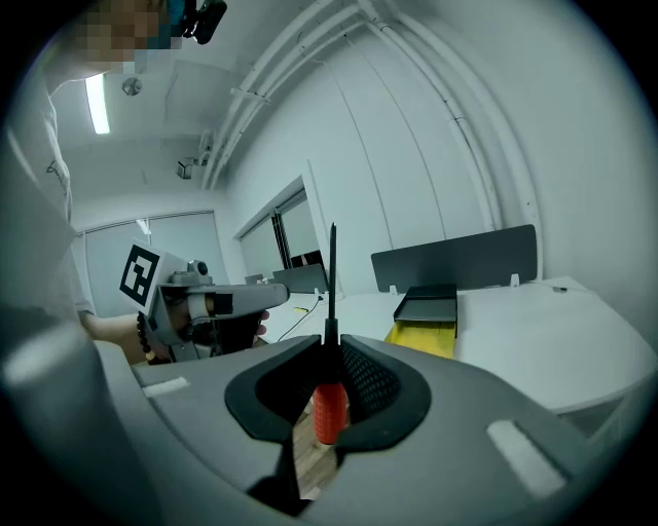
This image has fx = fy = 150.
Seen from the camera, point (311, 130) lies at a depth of 106.6 centimeters.
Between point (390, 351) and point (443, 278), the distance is 75.2 centimeters.
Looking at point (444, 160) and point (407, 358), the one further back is point (444, 160).
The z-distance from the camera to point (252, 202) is 187.7 centimeters.
